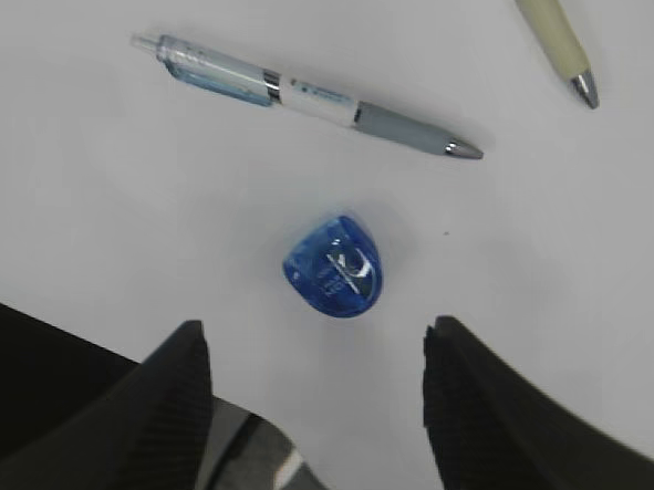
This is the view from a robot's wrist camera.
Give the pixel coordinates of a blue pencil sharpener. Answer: (334, 264)
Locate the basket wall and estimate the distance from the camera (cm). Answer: I can't tell, because I don't see any basket wall.
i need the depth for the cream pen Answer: 20 cm
